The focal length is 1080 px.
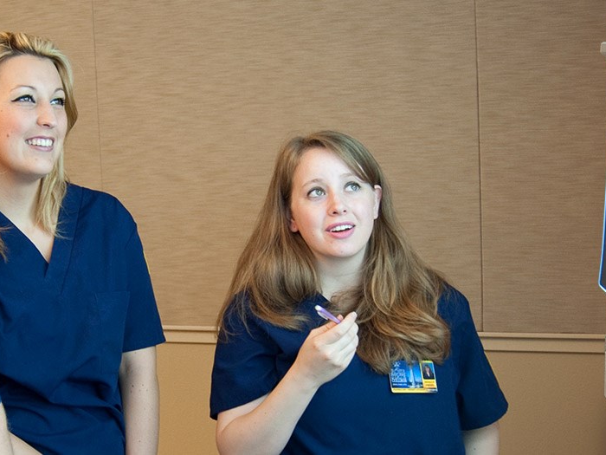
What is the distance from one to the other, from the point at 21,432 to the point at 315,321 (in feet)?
1.97

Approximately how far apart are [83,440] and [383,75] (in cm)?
158

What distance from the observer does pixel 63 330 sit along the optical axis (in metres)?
2.06

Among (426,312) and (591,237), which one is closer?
(426,312)

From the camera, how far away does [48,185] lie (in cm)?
212

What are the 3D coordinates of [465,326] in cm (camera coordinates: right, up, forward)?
(30, -18, 203)

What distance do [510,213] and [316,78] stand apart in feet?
2.32

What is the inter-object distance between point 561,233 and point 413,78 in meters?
0.63

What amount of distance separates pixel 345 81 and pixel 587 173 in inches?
29.8

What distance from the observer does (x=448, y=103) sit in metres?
3.18

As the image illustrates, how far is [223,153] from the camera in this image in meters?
3.40

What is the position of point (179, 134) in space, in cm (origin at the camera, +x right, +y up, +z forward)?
(-39, 29, 343)

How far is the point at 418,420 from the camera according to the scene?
1.92 m

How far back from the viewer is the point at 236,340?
2008 millimetres

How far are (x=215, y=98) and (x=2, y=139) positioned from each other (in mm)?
1425

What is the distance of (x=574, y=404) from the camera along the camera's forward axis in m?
3.21

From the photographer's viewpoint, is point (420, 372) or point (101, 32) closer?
point (420, 372)

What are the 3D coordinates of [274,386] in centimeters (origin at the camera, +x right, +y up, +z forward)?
(-5, -29, 201)

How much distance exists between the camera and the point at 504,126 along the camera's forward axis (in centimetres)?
314

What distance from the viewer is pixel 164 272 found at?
351cm
